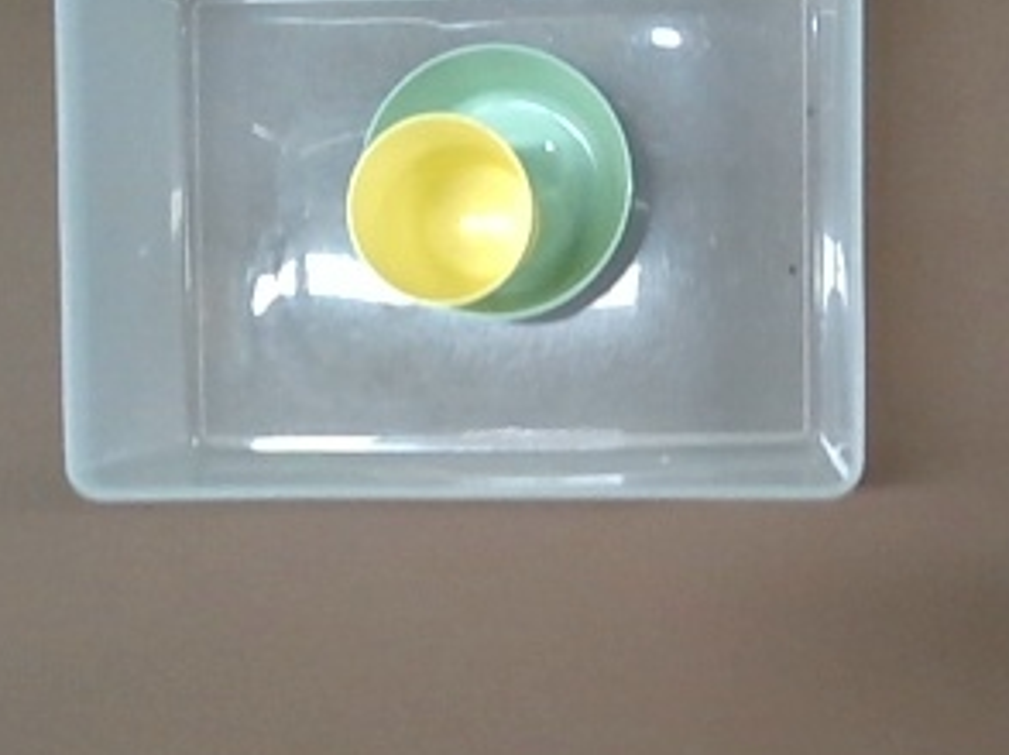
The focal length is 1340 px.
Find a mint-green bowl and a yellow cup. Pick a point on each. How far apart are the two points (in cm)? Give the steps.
Mint-green bowl: at (523, 94), depth ≈ 62.0 cm
Yellow cup: at (441, 204), depth ≈ 56.4 cm
Gap in the image plane ≈ 6.5 cm
Depth gap = 62.0 − 56.4 = 5.6 cm
Distance = √(gap in the image plane² + depth gap²) = √(6.5² + 5.6²) = 8.6 cm
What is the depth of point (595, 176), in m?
0.608
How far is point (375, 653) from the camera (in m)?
0.632
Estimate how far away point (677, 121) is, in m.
0.624
